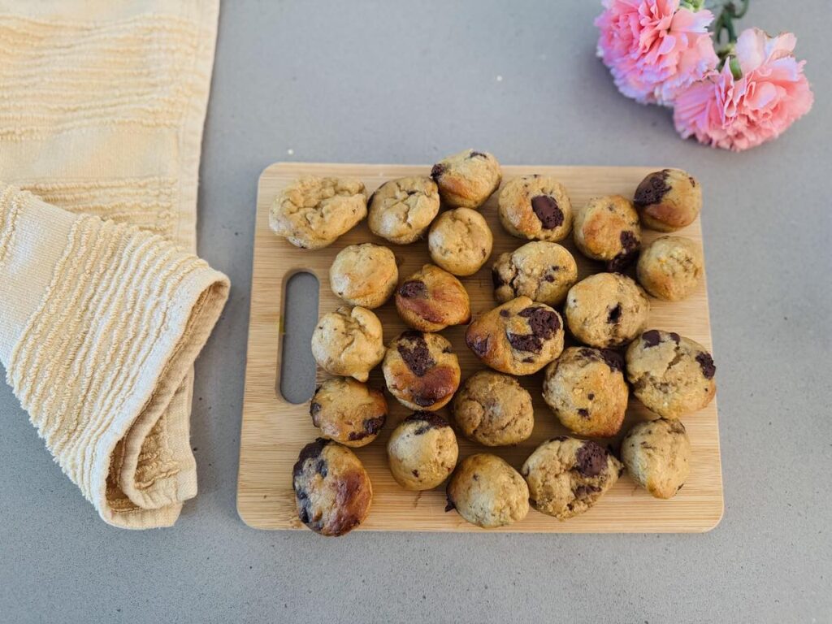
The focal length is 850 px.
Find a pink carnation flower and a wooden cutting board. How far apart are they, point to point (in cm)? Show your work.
Pink carnation flower: pixel (747, 95), depth ≈ 54.3 cm
Wooden cutting board: pixel (426, 509), depth ≈ 50.5 cm
Offset in the image plane ≈ 32.8 cm
Depth offset = 54.3 - 50.5 = 3.8 cm
Straight-line distance = √(offset in the image plane² + depth offset²) = √(32.8² + 3.8²) = 33.0 cm
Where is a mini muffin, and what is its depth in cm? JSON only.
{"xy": [331, 488], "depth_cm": 47.4}
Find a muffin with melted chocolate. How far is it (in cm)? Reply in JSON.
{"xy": [517, 336], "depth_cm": 48.0}
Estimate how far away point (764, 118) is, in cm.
55.6
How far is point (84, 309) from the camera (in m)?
0.508
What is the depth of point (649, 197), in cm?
52.0
